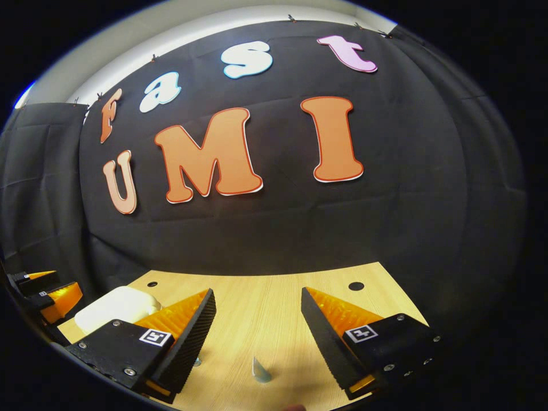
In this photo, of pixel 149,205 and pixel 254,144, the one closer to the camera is pixel 254,144.
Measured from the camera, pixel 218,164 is 53.4 cm away.
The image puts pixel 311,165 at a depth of 51.5 cm.
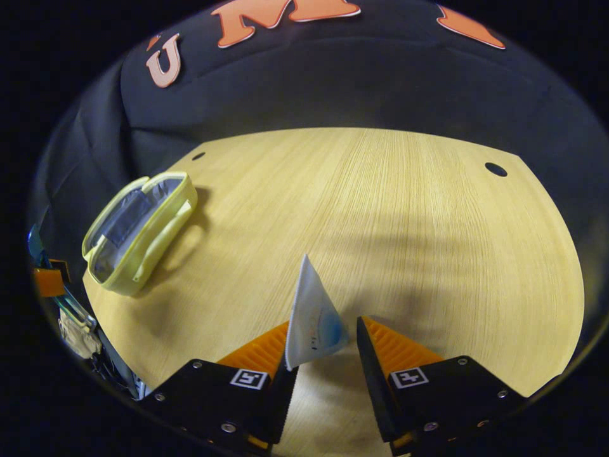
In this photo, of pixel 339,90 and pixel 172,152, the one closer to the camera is pixel 339,90.
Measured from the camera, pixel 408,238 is 21.9 cm away.
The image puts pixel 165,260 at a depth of 29.5 cm.
